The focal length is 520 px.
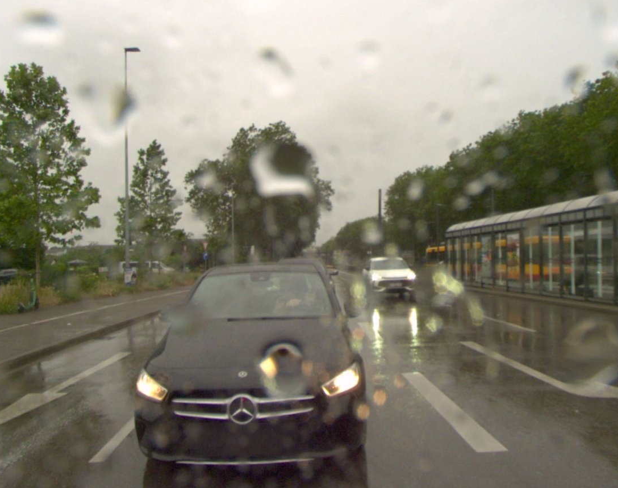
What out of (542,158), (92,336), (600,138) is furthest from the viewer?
(542,158)

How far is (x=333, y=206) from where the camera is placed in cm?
6396

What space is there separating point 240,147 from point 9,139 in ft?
138

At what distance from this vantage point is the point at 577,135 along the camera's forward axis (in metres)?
43.9

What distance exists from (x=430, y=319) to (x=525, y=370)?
19.7ft

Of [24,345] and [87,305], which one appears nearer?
[24,345]

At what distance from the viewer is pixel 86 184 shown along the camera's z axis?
1989 centimetres

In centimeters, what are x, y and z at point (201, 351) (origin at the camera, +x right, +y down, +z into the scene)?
(-88, 88, 418)

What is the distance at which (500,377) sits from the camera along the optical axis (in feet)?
23.4

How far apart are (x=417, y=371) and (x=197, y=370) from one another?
456cm

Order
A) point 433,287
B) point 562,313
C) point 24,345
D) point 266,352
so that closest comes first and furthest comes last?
point 266,352, point 24,345, point 562,313, point 433,287

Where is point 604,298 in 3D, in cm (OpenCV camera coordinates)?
(936, 176, 1657)

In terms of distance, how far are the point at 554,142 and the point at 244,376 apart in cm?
5484

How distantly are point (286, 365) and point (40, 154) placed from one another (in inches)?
684

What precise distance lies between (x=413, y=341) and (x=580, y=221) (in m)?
8.35

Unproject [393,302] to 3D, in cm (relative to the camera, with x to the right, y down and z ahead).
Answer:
(343, 238, 2103)

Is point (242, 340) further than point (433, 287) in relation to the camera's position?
No

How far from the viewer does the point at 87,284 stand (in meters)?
21.8

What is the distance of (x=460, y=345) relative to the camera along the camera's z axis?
9.71 m

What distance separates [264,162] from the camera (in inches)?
2344

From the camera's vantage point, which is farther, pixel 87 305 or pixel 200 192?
pixel 200 192

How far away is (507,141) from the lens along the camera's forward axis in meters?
58.7

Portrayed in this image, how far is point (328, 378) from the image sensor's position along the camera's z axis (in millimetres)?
3706
